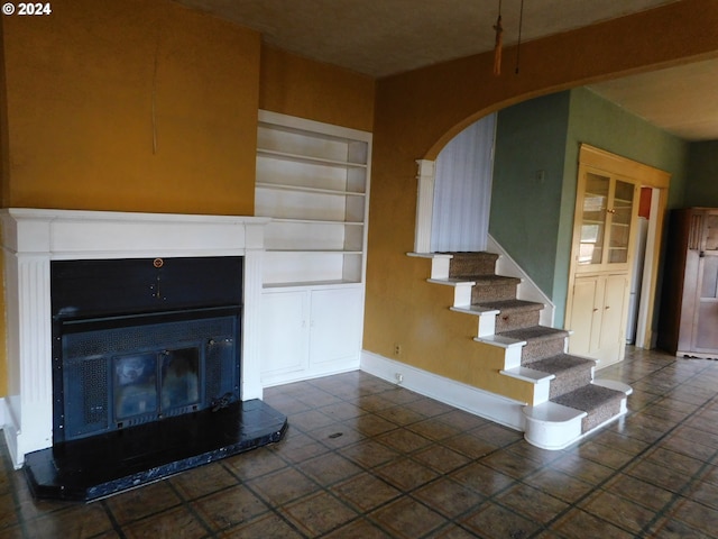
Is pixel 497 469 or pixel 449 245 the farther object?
pixel 449 245

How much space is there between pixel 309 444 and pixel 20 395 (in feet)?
5.55

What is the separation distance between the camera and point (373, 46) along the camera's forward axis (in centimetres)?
372

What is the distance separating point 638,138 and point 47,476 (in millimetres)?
5948

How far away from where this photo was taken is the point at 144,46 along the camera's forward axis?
119 inches

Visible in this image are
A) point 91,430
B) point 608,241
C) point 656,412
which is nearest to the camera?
point 91,430

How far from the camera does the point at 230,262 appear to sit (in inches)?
137

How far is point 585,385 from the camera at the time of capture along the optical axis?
399 cm

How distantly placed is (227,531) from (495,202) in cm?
367

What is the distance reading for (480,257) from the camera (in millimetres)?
4547

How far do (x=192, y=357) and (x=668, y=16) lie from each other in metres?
3.56

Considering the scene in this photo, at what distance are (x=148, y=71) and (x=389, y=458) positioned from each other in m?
2.86

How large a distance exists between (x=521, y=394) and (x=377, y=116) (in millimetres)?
2786

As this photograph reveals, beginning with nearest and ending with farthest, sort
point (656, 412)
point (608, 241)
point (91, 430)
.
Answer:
point (91, 430)
point (656, 412)
point (608, 241)

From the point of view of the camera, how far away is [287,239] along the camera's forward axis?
4.44m

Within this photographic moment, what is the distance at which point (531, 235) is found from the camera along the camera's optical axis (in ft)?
14.6

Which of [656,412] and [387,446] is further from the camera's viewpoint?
[656,412]

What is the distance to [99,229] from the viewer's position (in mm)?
2873

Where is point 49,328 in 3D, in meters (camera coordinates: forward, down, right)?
(2.77, 0.34, -1.76)

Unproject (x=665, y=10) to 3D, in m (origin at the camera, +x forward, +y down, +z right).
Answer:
(2.71, -1.44, 1.71)

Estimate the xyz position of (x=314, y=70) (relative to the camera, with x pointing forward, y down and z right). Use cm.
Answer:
(418, -171, -38)

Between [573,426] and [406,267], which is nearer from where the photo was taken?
[573,426]

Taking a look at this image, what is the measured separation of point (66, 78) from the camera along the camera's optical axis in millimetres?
2758
